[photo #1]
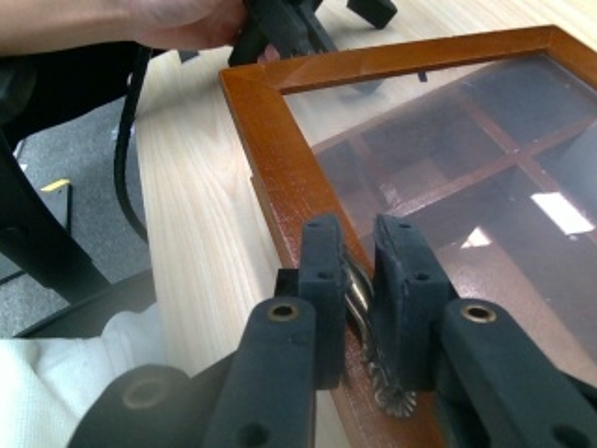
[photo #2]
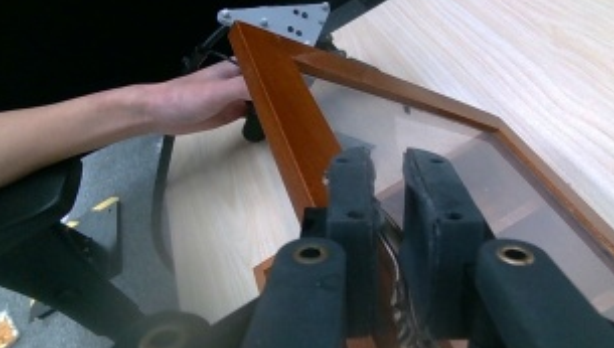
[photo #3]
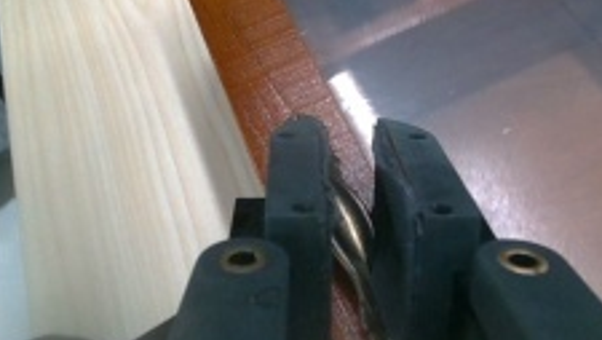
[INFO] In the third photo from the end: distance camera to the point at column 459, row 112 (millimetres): 221
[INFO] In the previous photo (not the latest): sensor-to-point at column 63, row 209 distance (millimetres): 412
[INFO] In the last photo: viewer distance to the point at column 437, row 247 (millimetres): 80
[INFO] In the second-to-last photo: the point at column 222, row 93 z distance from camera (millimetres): 373
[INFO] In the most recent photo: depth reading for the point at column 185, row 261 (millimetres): 199
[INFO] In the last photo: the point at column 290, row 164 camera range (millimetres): 94
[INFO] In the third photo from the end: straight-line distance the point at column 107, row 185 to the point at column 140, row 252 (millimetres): 360
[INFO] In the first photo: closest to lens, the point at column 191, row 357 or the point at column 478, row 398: point at column 478, row 398
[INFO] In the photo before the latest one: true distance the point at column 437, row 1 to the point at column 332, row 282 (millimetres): 491
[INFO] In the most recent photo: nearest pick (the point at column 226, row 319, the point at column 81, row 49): point at column 226, row 319
